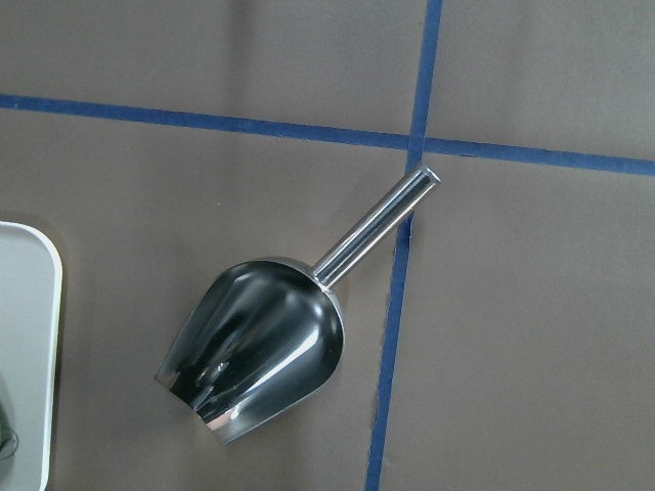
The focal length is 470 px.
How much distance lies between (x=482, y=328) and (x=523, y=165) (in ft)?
0.386

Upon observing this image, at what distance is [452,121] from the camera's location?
325 mm

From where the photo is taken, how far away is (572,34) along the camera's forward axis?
1.035 feet

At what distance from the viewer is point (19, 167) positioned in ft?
1.136

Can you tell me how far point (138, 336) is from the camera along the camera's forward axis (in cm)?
35.3

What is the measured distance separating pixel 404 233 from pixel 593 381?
170 mm

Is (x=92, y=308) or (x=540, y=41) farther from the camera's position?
(x=92, y=308)

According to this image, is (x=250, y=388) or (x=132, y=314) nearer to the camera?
(x=250, y=388)

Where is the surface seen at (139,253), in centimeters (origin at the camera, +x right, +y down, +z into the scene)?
(-13.9, 0.7, 34.7)

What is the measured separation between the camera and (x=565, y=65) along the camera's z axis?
318 mm

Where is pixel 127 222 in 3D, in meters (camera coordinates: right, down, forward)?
(-0.147, -0.016, 0.345)

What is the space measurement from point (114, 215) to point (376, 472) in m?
0.271

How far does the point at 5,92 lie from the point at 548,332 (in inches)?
16.79

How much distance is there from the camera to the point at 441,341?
34.0cm

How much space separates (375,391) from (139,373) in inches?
6.95

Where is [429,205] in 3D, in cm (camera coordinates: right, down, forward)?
(7.0, -2.7, 33.1)

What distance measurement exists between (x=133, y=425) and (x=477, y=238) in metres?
0.291

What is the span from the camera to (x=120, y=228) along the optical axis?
0.346m

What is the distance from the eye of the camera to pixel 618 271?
32.8 centimetres

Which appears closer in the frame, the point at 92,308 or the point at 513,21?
the point at 513,21

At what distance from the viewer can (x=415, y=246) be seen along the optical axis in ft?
1.097
